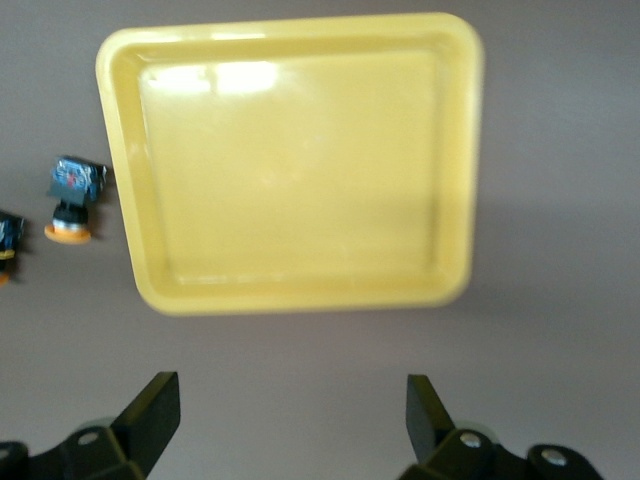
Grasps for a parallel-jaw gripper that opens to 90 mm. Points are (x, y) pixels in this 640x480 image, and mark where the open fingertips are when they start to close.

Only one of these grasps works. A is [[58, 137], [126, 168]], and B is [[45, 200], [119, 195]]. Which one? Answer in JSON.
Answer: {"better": "B", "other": "slips"}

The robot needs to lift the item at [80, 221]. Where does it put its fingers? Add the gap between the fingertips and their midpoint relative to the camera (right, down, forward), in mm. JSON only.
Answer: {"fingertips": [[46, 183], [109, 208]], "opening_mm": 65, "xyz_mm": [-246, -45, 386]}

